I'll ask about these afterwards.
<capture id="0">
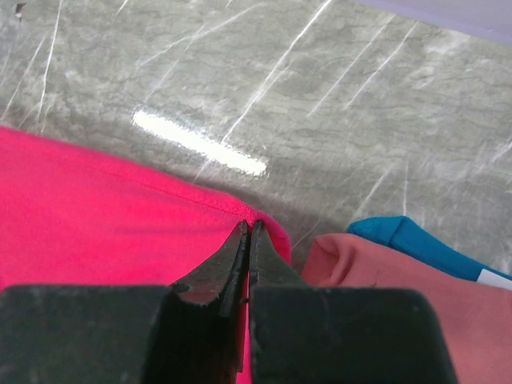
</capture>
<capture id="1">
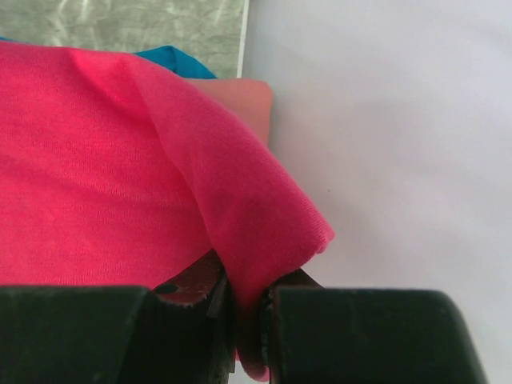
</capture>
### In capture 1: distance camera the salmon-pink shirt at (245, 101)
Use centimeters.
It's about 27 centimeters away.

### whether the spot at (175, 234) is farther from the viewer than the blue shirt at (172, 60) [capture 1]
no

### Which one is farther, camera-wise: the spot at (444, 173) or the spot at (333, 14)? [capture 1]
It's the spot at (333, 14).

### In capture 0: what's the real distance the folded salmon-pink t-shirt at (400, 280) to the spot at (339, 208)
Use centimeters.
They're about 7 centimeters apart.

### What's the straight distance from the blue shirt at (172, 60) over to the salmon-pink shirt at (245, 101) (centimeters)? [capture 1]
Around 7 centimeters.

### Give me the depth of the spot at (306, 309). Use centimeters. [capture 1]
Somewhere near 3 centimeters.

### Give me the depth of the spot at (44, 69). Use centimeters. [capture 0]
Roughly 29 centimeters from the viewpoint.

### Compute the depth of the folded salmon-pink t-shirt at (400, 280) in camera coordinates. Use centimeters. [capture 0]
Close to 17 centimeters.

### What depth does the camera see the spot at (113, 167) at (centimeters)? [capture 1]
I'd estimate 17 centimeters.

